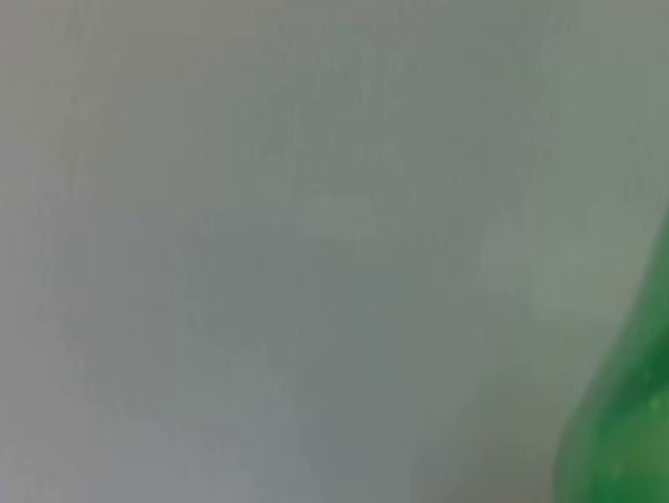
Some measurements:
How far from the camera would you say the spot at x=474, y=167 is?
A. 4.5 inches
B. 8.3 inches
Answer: A
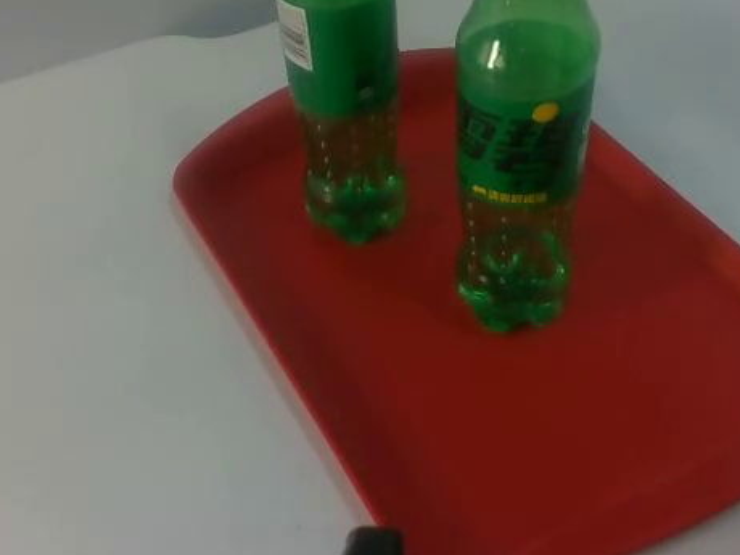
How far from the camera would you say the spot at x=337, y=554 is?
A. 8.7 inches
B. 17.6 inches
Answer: B
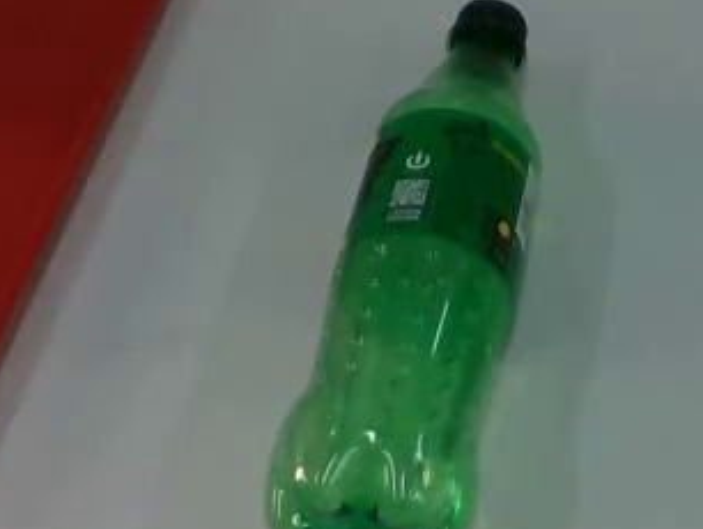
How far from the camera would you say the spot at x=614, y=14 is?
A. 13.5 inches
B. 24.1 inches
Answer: B
